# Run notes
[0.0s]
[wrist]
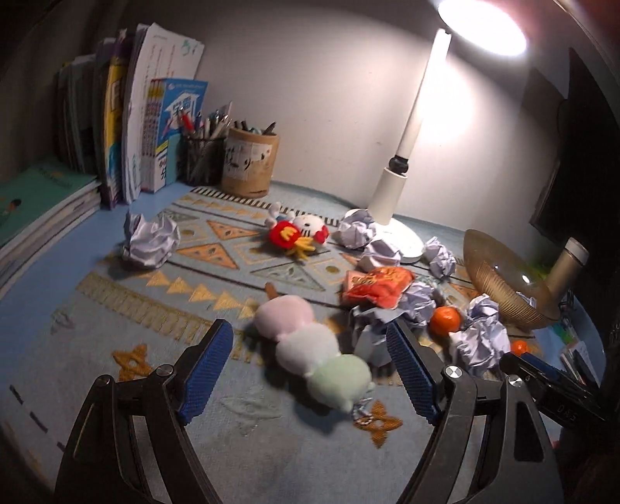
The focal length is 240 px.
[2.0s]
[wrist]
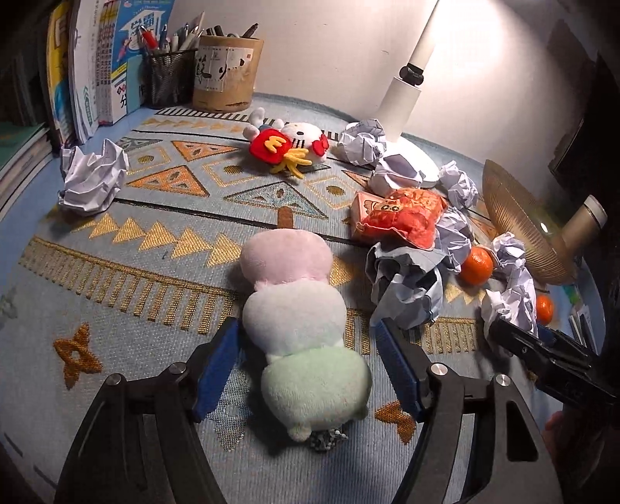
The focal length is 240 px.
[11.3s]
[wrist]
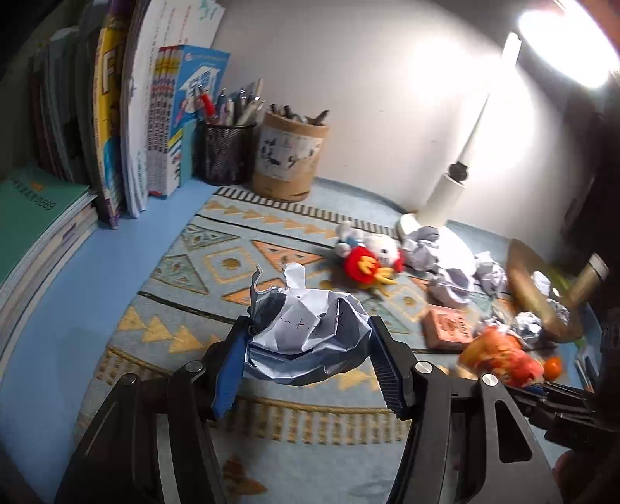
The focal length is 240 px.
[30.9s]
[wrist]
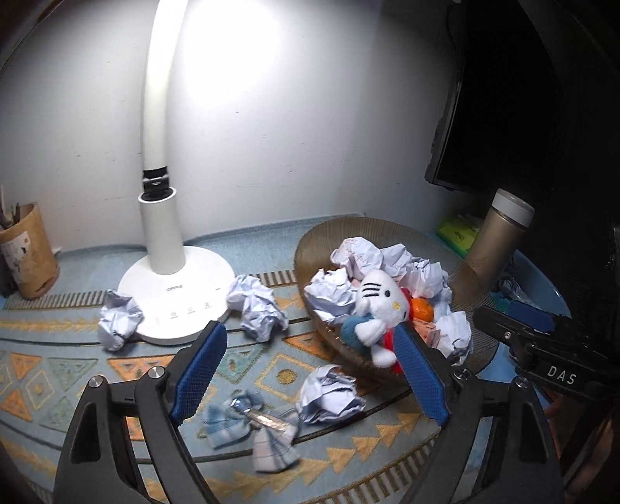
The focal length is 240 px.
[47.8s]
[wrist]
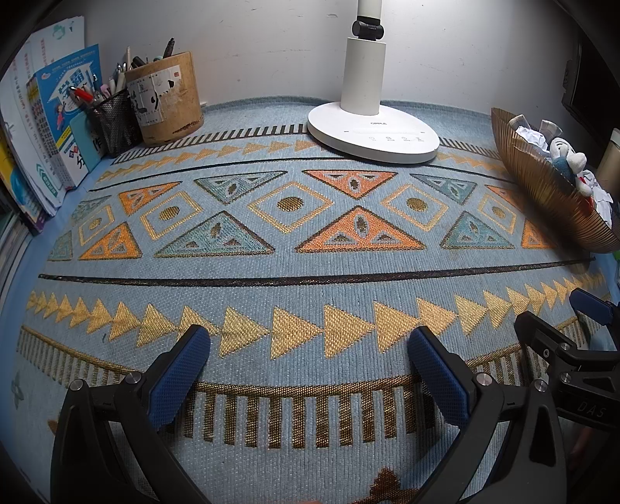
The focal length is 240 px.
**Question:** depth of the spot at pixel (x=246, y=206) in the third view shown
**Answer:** 12.3 inches

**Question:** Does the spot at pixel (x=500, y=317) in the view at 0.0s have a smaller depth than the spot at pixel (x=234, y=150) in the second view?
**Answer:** No

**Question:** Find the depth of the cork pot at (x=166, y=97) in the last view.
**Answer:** 8.0 inches

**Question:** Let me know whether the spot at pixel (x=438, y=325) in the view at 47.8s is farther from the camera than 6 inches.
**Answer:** No

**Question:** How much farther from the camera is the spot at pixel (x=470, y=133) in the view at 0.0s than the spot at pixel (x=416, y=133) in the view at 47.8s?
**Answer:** 5.6 inches

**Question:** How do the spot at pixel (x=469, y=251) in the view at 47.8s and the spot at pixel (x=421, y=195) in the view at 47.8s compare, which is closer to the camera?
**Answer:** The spot at pixel (x=469, y=251) in the view at 47.8s

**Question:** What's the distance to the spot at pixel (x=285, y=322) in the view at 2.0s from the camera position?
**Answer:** 4.1 inches

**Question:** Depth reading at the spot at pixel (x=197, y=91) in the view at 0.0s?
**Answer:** 13.5 inches

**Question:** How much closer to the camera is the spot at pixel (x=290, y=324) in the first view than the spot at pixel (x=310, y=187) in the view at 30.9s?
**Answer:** 7.0 inches

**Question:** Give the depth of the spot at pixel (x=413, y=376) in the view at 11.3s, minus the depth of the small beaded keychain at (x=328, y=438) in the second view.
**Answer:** -1.0 inches

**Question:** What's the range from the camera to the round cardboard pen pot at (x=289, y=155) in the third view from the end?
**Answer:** 11.6 inches

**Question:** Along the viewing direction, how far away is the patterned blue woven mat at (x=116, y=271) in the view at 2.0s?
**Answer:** 4.7 inches

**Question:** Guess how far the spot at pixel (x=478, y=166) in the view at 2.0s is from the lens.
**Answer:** 15.6 inches

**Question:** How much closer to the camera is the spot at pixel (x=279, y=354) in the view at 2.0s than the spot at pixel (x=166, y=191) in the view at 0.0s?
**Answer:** 10.7 inches

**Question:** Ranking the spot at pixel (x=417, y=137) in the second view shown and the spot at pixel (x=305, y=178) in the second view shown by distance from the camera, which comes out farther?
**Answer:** The spot at pixel (x=417, y=137) in the second view shown

